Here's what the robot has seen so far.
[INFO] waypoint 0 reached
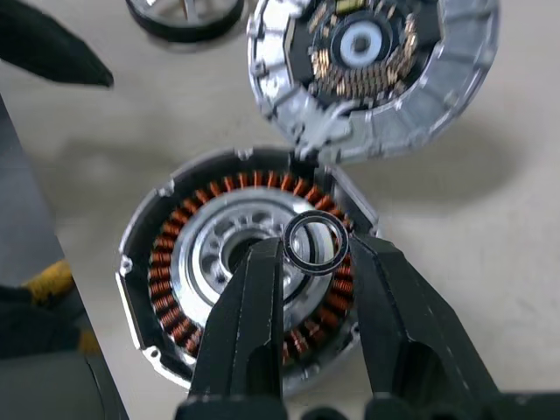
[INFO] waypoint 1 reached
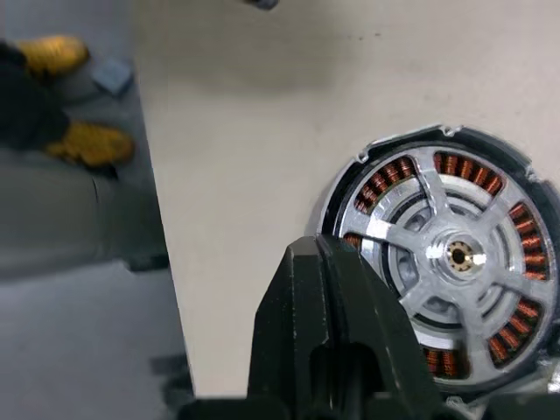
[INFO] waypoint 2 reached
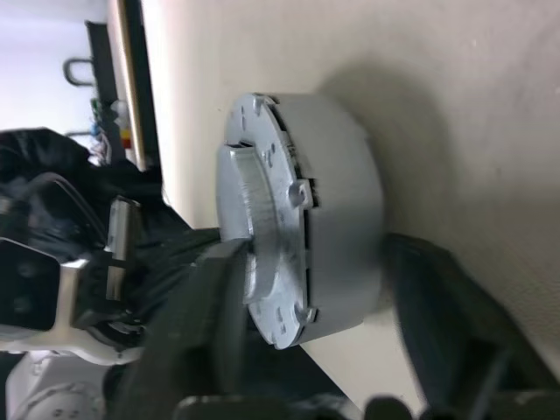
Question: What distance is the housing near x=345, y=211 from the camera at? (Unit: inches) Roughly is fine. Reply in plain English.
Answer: In this image, the depth of the housing near x=345, y=211 is roughly 4 inches.

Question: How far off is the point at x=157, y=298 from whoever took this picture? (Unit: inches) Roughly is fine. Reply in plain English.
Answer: The distance between the lens and the point at x=157, y=298 is 7 inches.

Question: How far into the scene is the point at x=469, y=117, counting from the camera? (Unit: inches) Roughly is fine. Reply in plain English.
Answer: In camera coordinates, the point at x=469, y=117 has a depth of 4 inches.

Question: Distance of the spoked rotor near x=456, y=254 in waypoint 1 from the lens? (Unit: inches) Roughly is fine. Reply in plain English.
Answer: The distance from the camera to the spoked rotor near x=456, y=254 in waypoint 1 is 5 inches.

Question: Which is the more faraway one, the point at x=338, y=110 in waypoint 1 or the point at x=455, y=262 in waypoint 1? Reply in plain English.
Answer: Comparing the point at x=455, y=262 in waypoint 1 and the point at x=338, y=110 in waypoint 1, the more distant object is the point at x=338, y=110 in waypoint 1.

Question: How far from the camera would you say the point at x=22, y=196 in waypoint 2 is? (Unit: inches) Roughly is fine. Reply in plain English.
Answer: The point at x=22, y=196 in waypoint 2 is at a depth of 7 inches.

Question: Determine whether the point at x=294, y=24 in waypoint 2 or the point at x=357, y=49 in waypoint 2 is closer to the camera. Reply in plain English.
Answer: Comparing how far the point at x=294, y=24 in waypoint 2 and the point at x=357, y=49 in waypoint 2 are from the camera, the nearer is the point at x=357, y=49 in waypoint 2.

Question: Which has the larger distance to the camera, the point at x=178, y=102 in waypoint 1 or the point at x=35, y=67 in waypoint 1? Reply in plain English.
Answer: Of the point at x=178, y=102 in waypoint 1 and the point at x=35, y=67 in waypoint 1, the one sitting further away is the point at x=35, y=67 in waypoint 1.

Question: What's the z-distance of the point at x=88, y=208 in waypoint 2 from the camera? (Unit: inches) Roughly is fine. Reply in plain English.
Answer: The image puts the point at x=88, y=208 in waypoint 2 at a depth of 8 inches.

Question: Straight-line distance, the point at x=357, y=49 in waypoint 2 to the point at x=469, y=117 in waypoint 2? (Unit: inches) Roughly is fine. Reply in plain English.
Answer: The Euclidean distance from the point at x=357, y=49 in waypoint 2 to the point at x=469, y=117 in waypoint 2 measures 2 inches.

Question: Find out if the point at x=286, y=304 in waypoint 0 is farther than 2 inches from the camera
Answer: yes

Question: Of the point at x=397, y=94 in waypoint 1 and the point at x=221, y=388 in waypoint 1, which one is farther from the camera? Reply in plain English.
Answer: Comparing how far the point at x=221, y=388 in waypoint 1 and the point at x=397, y=94 in waypoint 1 are from the camera, the farther is the point at x=397, y=94 in waypoint 1.

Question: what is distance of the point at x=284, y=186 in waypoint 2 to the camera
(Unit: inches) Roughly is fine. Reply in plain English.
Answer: Along the camera's viewing axis, the point at x=284, y=186 in waypoint 2 is 4 inches out.

